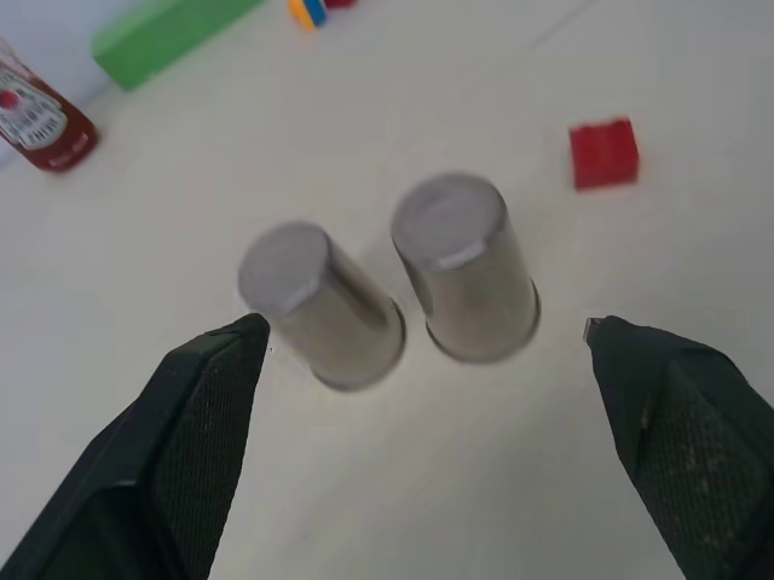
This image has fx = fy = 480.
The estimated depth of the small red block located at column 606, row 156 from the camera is 23cm.
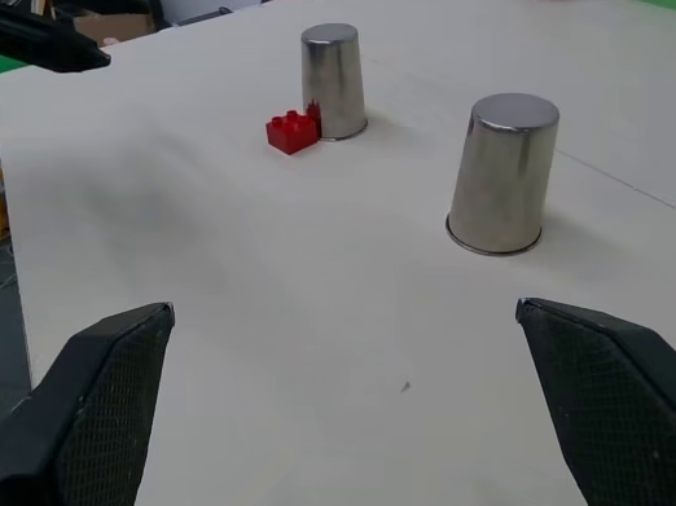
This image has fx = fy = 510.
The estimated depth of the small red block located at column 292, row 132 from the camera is 40cm.
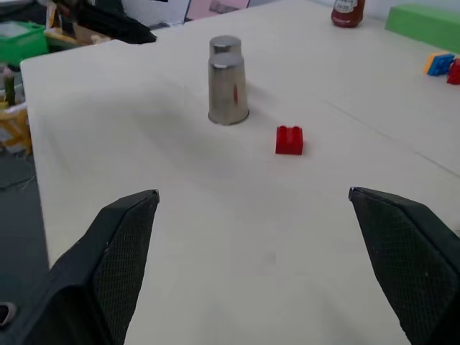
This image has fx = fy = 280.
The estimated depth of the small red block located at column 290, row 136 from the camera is 33cm.
